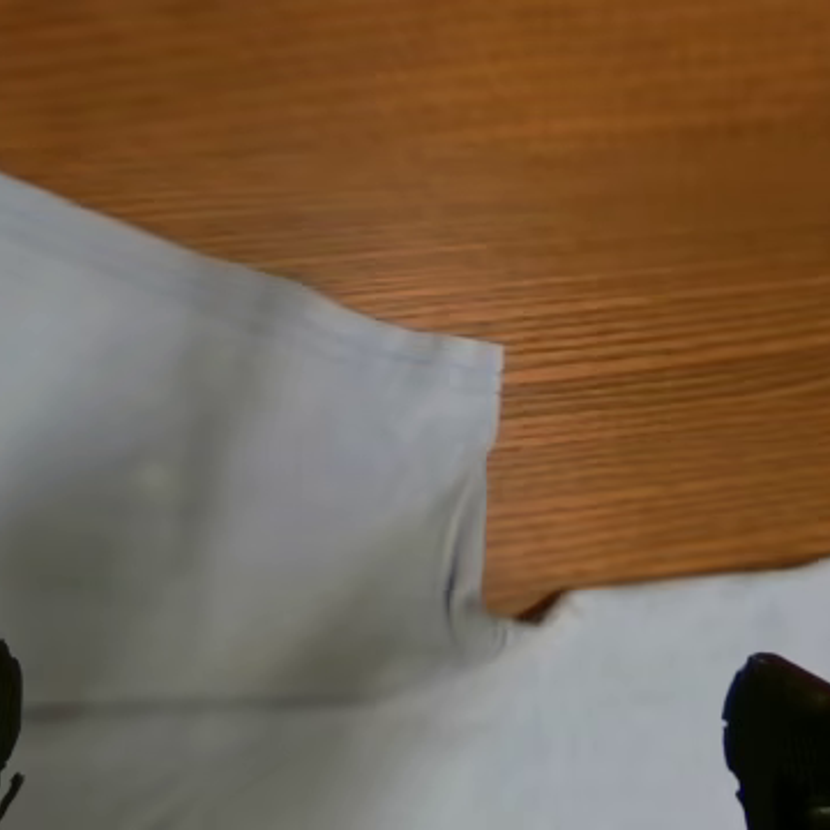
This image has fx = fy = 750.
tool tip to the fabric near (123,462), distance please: 150 mm
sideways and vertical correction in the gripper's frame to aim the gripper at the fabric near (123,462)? 76 mm left; 38 mm down
